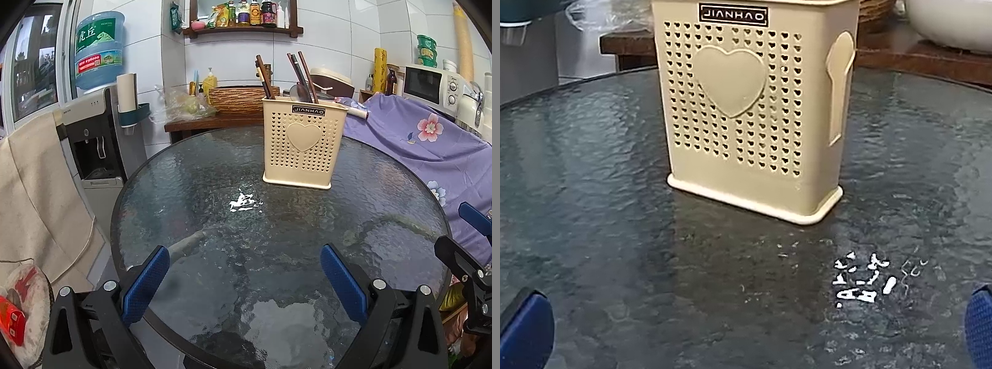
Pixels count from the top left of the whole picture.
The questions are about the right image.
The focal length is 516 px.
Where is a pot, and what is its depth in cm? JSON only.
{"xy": [975, 8], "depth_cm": 81.0}
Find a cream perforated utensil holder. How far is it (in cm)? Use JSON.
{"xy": [758, 116], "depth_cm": 34.8}
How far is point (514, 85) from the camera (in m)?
1.006
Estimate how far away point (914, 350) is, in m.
0.243
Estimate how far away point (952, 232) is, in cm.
34.8
